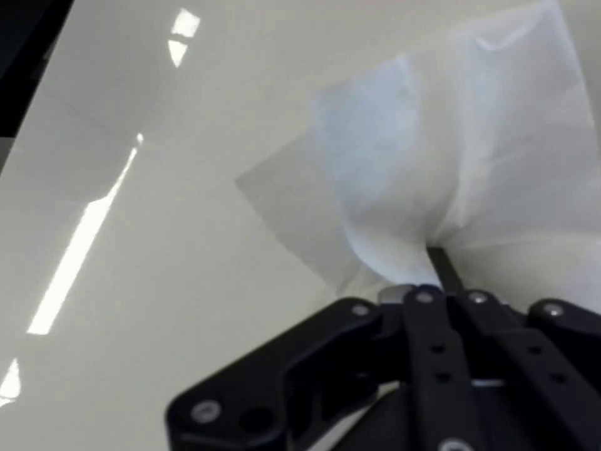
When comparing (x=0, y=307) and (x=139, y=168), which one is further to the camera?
(x=0, y=307)

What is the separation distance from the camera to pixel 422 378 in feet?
0.282

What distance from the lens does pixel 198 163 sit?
185 mm

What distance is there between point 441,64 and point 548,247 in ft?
0.250

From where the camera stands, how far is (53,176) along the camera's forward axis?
20.1 cm

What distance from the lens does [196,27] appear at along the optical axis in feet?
0.580

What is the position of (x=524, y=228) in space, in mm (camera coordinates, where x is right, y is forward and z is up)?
(82, 161, -1)

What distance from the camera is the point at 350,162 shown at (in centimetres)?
16.8

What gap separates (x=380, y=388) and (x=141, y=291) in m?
0.117

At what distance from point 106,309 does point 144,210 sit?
48mm

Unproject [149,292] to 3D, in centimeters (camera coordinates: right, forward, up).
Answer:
(-6.3, 20.0, -2.8)

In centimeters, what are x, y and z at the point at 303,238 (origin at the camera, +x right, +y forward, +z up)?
(0.2, 18.0, -0.5)

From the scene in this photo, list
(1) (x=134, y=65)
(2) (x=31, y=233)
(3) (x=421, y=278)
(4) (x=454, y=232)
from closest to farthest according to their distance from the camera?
(3) (x=421, y=278)
(4) (x=454, y=232)
(1) (x=134, y=65)
(2) (x=31, y=233)

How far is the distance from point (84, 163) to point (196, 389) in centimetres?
13.6

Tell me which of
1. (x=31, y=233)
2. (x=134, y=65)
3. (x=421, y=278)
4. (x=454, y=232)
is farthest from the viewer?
(x=31, y=233)

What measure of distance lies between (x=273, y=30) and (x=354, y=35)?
3.0cm

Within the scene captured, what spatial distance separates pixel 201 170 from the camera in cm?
18.5

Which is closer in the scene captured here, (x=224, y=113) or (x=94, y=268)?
(x=224, y=113)

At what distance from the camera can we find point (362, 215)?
16.9 cm

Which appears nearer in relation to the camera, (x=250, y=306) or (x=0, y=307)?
(x=250, y=306)

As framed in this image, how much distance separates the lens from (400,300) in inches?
5.36

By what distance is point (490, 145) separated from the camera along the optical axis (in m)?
0.154

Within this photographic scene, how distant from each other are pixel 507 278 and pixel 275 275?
0.089 metres
